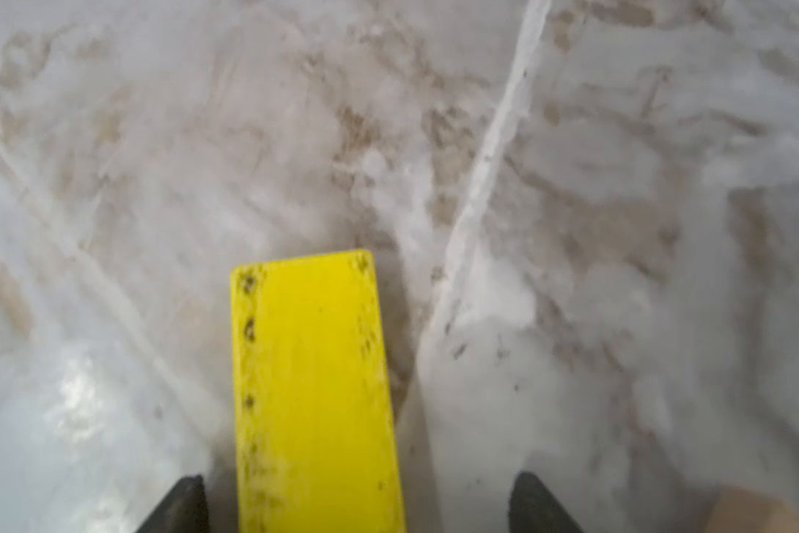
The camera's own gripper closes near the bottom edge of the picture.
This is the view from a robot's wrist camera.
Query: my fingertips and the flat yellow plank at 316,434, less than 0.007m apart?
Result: no
